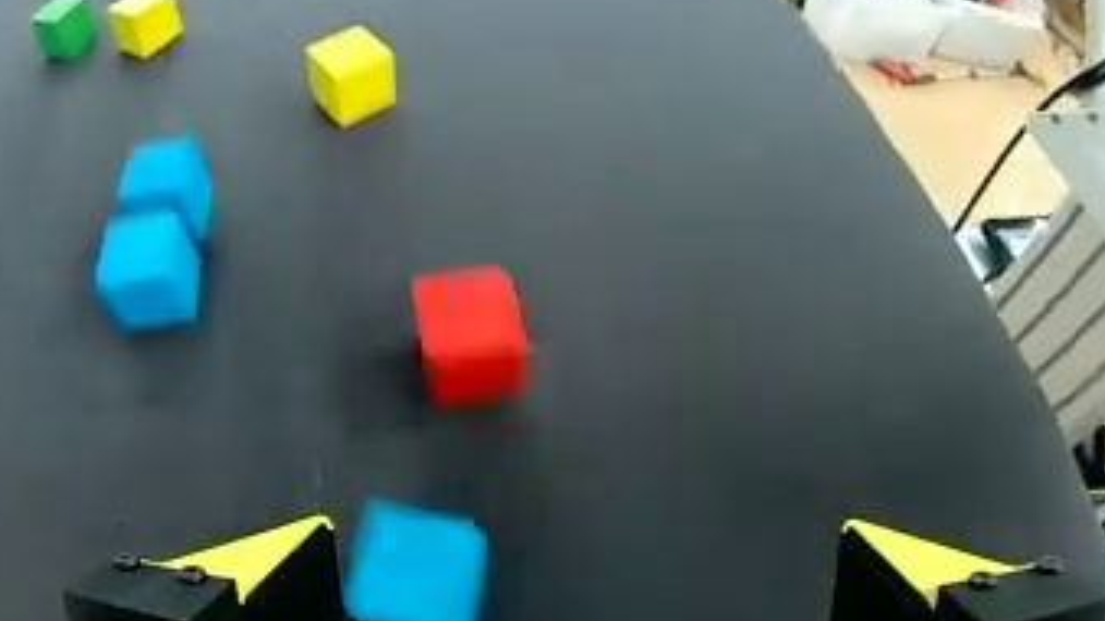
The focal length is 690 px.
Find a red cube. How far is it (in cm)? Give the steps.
Position in the image: (469, 315)
Opposite edges: (462, 273), (484, 405)
Apparent size = √((484 - 462)² + (405 - 273)²) = 134 px
Physical size ≈ 4.3 cm
Distance = focal length × physical size / apparent size = 690 × 4.3 / 134 = 22.1 cm
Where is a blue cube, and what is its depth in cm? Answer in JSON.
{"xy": [416, 573], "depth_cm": 16.0}
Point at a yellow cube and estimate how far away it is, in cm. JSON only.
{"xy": [351, 76], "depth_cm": 28.1}
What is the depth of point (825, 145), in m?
0.329
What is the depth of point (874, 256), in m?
0.286
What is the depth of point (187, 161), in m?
0.240
